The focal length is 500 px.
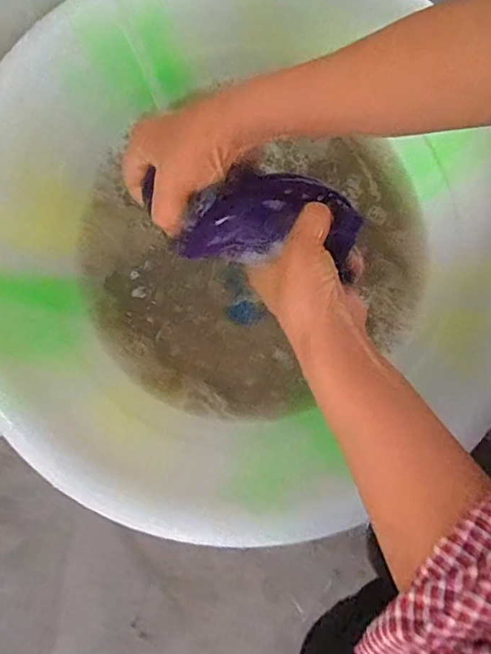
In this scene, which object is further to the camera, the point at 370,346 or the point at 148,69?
the point at 148,69

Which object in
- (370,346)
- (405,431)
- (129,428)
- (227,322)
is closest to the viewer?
(405,431)

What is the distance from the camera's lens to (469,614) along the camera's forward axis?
0.23m

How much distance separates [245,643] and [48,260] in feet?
1.50

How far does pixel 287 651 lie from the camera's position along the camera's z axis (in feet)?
1.99

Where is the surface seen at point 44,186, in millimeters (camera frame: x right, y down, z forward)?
(-214, -156, 532)

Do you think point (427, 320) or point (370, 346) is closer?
point (370, 346)

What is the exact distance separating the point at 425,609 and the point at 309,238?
20.2 cm

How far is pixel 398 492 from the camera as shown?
28.3cm

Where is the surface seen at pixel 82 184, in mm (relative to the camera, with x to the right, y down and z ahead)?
(-189, -172, 577)

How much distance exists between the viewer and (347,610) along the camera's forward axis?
14.05 inches

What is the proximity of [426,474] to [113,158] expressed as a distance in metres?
0.49

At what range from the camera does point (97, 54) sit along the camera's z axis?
49.3cm

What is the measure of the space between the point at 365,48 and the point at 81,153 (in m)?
0.39

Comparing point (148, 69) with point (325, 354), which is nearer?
point (325, 354)

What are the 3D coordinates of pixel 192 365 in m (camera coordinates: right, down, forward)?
(-0.058, 0.034, 0.597)

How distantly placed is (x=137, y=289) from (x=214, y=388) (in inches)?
5.62

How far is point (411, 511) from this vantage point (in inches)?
10.97

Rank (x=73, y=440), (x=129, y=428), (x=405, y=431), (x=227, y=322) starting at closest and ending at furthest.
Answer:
(x=405, y=431) < (x=73, y=440) < (x=129, y=428) < (x=227, y=322)

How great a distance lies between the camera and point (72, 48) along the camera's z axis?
1.542 feet

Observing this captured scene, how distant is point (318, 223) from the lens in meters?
0.33

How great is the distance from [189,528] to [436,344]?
282 mm

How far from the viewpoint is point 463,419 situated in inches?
18.02
